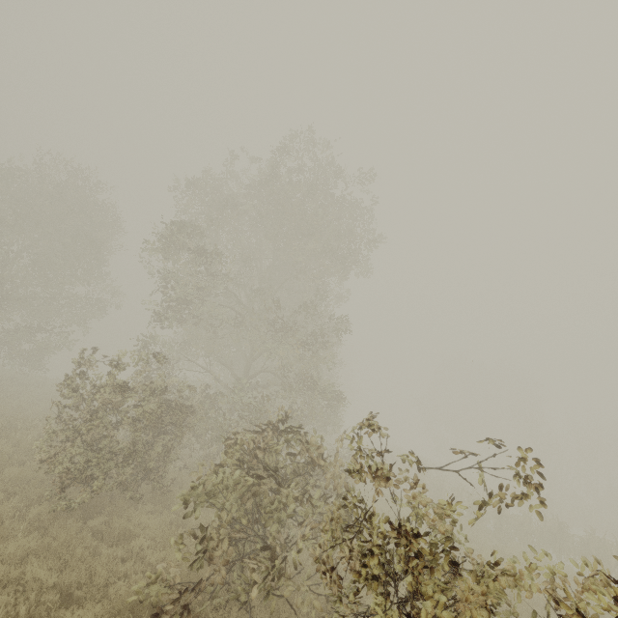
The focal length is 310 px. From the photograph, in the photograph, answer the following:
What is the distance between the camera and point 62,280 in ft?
65.7

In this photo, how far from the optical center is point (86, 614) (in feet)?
14.6

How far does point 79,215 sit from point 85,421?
57.2ft

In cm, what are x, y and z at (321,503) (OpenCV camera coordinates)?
(21, 333, 528)

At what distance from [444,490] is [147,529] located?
19349 mm

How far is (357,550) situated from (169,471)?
37.5 feet

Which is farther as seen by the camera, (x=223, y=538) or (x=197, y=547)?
(x=223, y=538)

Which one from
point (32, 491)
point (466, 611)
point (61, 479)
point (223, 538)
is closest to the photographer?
point (466, 611)

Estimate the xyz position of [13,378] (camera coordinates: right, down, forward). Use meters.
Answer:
(-21.51, 5.02, 22.45)

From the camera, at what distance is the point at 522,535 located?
15766 mm

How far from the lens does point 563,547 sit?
1536cm

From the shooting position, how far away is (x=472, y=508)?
668 inches

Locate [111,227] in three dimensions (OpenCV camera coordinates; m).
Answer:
(-14.35, -5.93, 22.45)

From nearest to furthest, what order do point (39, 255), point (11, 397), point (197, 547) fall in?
point (197, 547) < point (11, 397) < point (39, 255)

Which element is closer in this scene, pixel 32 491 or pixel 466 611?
pixel 466 611

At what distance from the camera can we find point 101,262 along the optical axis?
2158cm

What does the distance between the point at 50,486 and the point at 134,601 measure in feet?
18.5

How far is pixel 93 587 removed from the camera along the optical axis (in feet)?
17.3

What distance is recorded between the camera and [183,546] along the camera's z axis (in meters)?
4.75

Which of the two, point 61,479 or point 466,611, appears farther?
point 61,479
